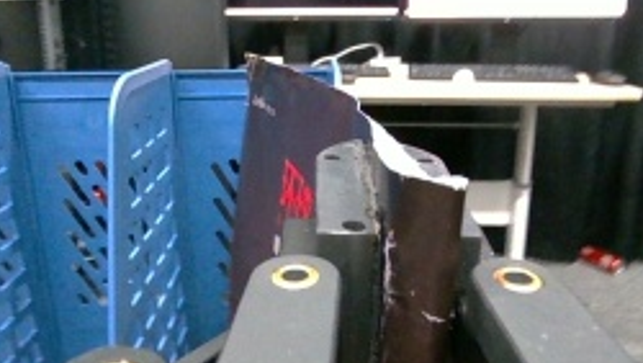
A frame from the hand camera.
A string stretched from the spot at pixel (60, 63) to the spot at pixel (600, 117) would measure 6 feet.
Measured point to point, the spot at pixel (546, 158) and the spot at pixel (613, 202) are 1 foot apart.
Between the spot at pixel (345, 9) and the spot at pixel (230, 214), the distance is 5 feet.
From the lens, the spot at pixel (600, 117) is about 6 feet away.
